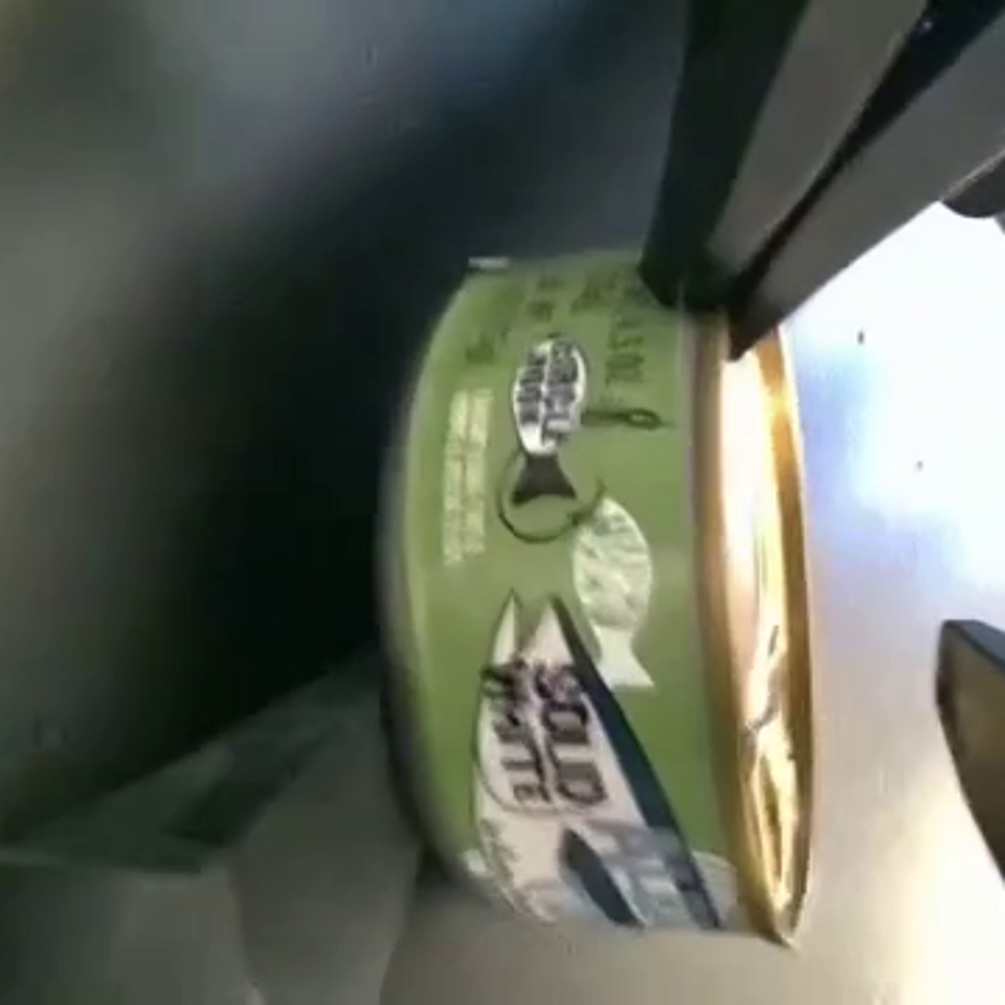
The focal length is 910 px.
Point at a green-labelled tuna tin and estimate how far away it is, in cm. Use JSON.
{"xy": [593, 492], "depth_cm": 8.4}
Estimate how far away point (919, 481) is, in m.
0.29
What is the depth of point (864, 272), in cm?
30.2
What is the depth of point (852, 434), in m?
0.26
